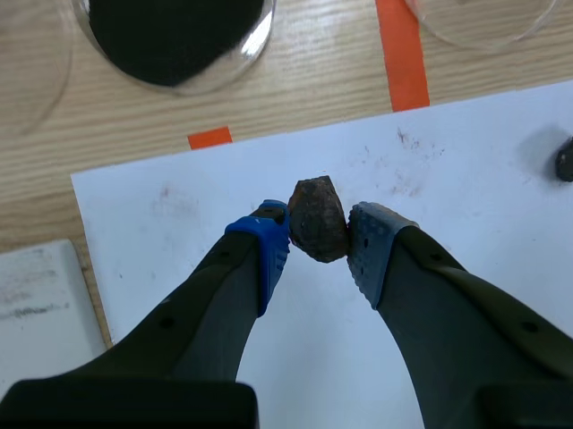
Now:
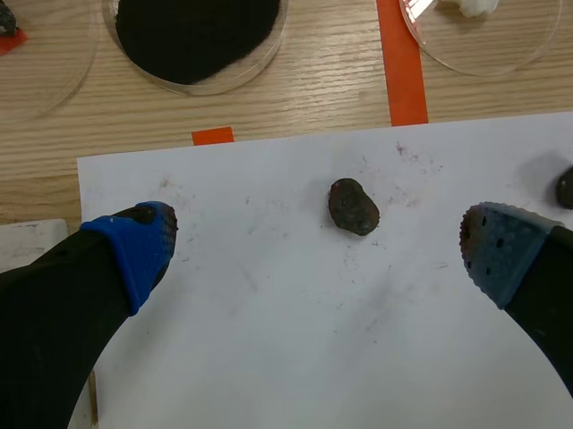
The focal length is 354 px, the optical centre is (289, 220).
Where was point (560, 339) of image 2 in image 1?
on the gripper
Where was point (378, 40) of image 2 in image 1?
[374, 17]
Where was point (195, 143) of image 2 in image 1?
[192, 147]
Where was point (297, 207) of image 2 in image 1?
hidden
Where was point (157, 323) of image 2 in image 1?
hidden
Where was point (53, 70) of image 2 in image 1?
[28, 79]
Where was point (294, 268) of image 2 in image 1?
[304, 264]
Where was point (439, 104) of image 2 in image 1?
[439, 83]
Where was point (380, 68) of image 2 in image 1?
[379, 49]
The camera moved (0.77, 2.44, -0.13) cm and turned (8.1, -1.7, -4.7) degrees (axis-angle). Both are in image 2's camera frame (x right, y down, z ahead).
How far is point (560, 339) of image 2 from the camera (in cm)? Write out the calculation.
Same point in image 1: it moves with the camera, so can't triangulate
Depth ~ 7.4 cm
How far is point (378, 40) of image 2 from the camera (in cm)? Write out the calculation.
Same point in image 1: (374, 17)
Lens distortion: small
Corrected for the turn = (374, 17) rotated by (-8.1, 1.7, 4.7) degrees = (393, 85)
Disparity in y = 85 - 40 = 45 px
Pixels from centre = 85 - 220 = -135 px
Depth = (focal length * move down - pixels from centre * move ahead) / disparity = (354 * 2.44 - (-135) * (-0.13)) / 45 = (863.76 - 17.55) / 45 = 846.21 / 45 = 18.8 cm
